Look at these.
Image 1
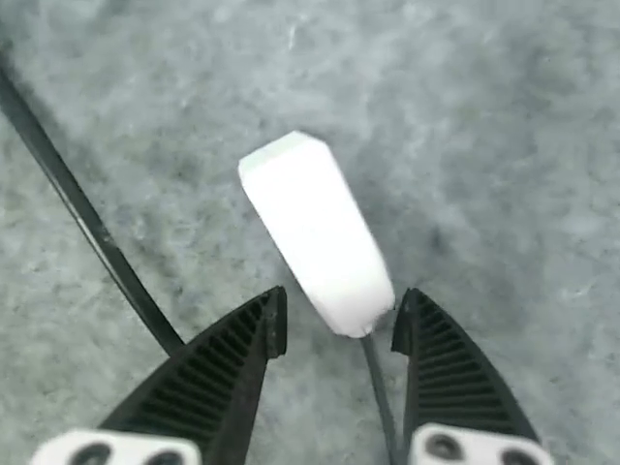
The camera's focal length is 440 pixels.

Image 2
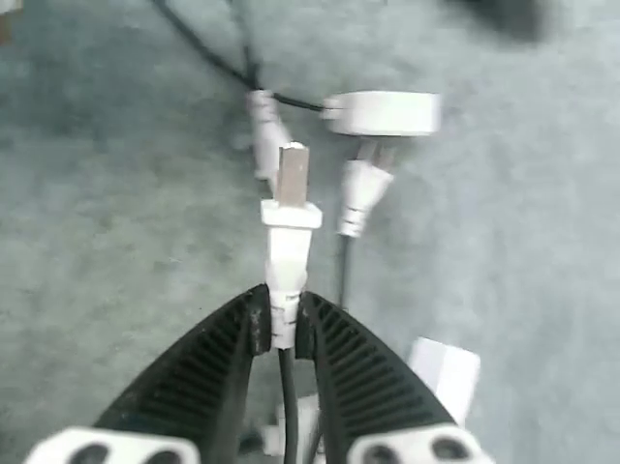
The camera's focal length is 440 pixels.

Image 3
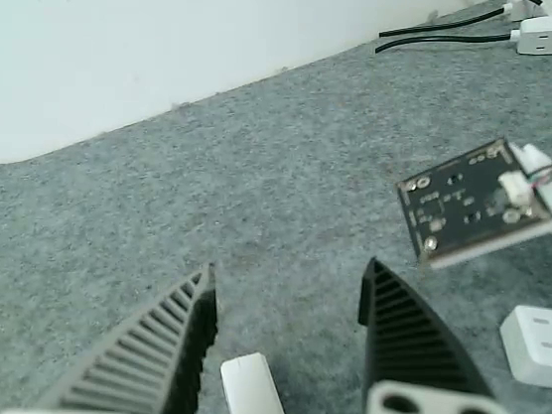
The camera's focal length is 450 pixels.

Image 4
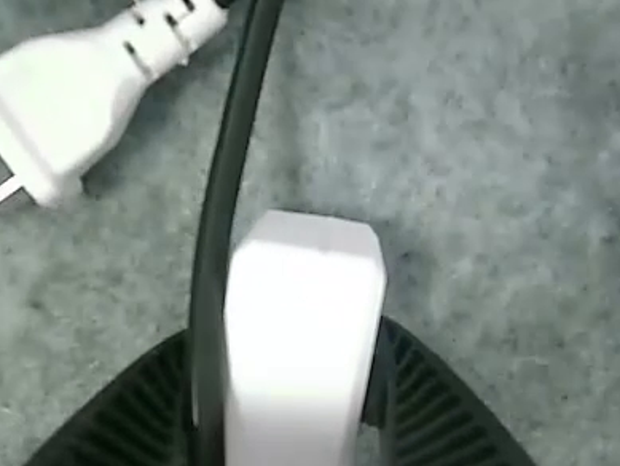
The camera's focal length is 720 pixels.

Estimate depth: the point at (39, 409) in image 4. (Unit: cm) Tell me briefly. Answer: Somewhere near 12.7 centimetres.
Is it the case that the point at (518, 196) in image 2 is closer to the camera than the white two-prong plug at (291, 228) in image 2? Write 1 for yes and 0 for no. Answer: 0
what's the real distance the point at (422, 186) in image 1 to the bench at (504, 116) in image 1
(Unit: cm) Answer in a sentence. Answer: It's about 3.2 centimetres.
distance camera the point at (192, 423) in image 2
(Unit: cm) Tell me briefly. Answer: 7.8 centimetres or so.
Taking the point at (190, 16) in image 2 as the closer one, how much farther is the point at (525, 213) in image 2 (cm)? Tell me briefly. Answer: Just about 10.1 centimetres.
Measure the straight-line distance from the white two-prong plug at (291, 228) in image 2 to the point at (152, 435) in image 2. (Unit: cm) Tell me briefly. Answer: Around 6.2 centimetres, point to point.
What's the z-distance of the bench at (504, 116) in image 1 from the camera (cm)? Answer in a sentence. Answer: I'd say 13.3 centimetres.
